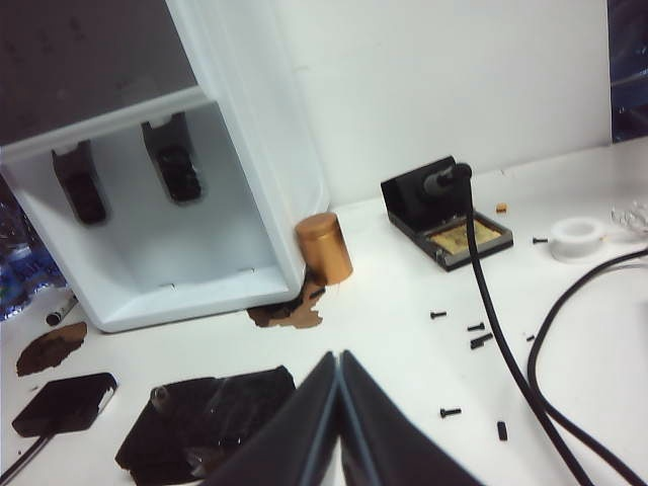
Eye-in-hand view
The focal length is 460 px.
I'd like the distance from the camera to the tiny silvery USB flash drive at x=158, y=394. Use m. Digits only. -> 0.345
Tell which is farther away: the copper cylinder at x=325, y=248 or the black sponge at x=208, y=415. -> copper cylinder
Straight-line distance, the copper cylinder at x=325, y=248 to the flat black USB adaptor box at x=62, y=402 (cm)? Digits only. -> 26.8
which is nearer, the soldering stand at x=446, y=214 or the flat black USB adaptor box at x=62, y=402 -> flat black USB adaptor box
